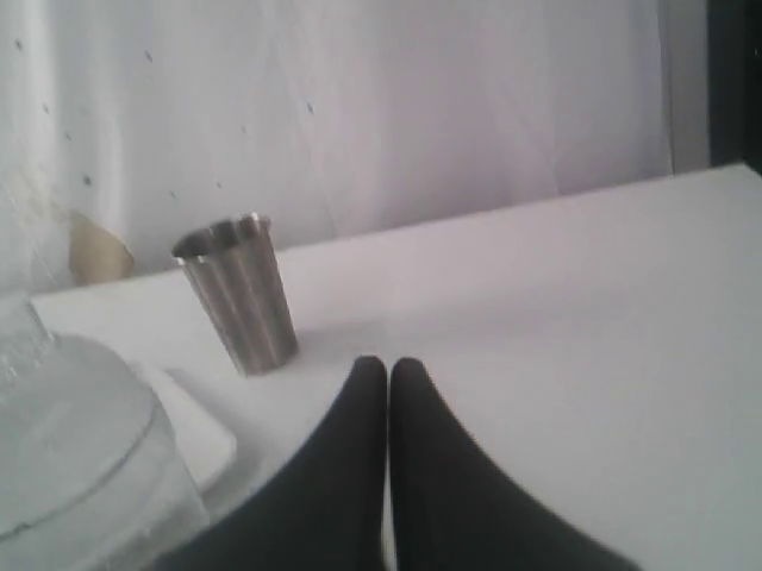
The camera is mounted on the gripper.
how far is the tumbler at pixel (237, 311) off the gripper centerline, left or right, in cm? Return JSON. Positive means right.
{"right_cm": -12.5}
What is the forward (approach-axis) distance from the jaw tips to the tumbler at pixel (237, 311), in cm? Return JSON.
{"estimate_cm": 37.9}
